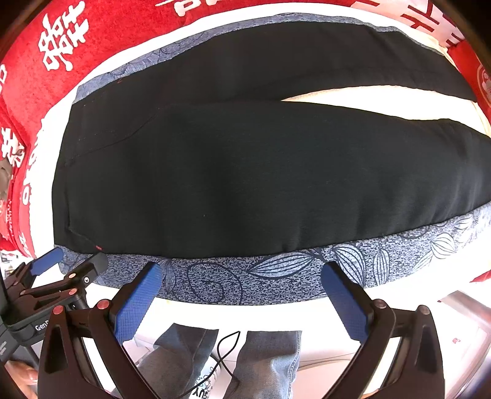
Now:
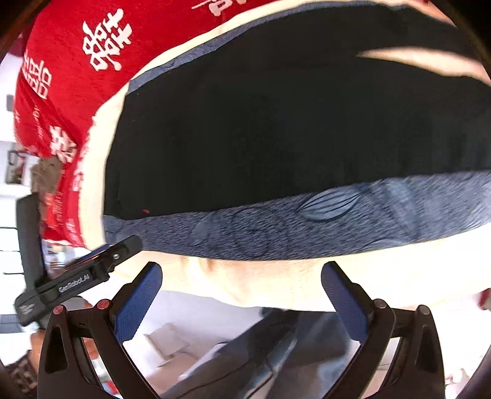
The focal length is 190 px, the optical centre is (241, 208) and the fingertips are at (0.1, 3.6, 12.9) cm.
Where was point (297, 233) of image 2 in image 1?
[250, 286]
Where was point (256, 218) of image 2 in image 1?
[211, 273]
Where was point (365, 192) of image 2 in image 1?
[317, 256]
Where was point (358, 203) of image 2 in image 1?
[309, 264]
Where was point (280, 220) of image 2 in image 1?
[234, 276]
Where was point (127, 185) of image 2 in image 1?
[77, 213]
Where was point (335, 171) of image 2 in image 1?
[291, 235]
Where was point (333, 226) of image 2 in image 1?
[284, 282]
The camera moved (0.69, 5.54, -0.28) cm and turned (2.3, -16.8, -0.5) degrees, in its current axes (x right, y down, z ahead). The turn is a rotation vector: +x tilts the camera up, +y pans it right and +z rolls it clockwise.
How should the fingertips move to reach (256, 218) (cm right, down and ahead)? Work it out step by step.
Same point in image 1: (211, 273)
Lens distortion: small
Without the rotation = (211, 273) rotated by (-2.3, 16.8, 0.5) degrees = (266, 281)
Parallax in y = 281 - 218 = 63 px
Pixels from centre = 281 - 208 = 73 px
Depth = (focal length × move down - pixels from centre × move ahead) / parallax = (190 × 5.54 - 73 × (-0.28)) / 63 = (1052.6 - (-20.44)) / 63 = 1073.04 / 63 = 17.0 cm
Right of the camera = (x - centre x) × depth / focal length = (256 - 241) × 17.0 / 190 = 1.3 cm
Down from the camera = (y - centre y) × depth / focal length = (218 - 208) × 17.0 / 190 = 0.9 cm
Offset = (right, down, depth) - fingertips = (1.3, 0.9, 17.0) - (0.1, 3.6, 12.9) = (1.2, -2.7, 4.1) cm
Would closing now pinch that exact spot? no
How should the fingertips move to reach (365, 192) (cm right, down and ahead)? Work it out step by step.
Same point in image 1: (317, 256)
Lens distortion: too large to triangulate
Depth by eye ≈ 11.7 cm
Right of the camera ≈ 9.1 cm
Down from the camera ≈ -1.2 cm
Offset = (right, down, depth) - fingertips = (9.1, -1.2, 11.7) - (0.1, 3.6, 12.9) = (9.0, -4.8, -1.2) cm
Would closing now pinch that exact spot? no
